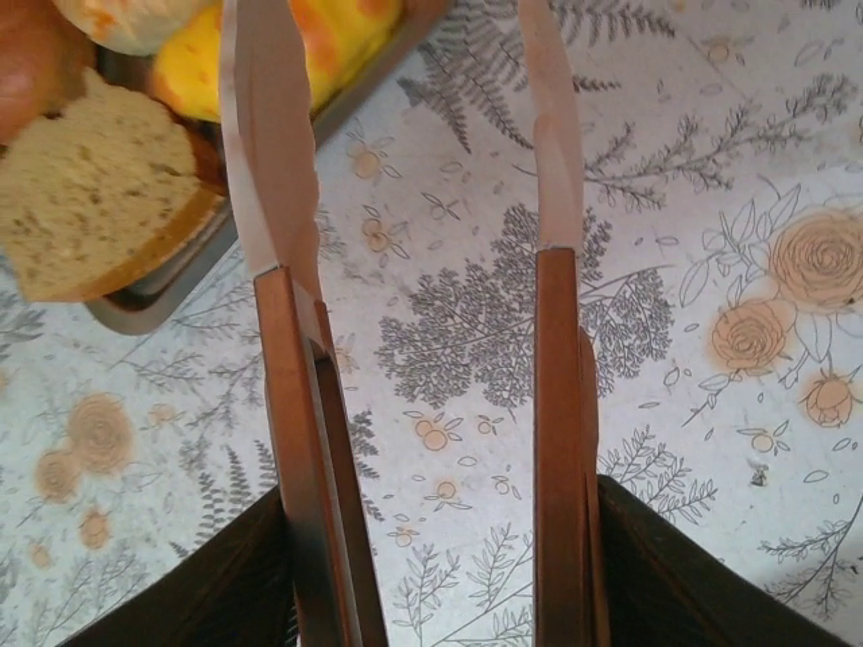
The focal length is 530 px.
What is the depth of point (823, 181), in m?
0.204
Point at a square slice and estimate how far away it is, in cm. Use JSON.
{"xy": [95, 196], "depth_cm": 25.2}
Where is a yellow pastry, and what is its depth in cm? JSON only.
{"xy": [348, 41], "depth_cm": 21.8}
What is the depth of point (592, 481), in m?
0.082
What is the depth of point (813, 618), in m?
0.213
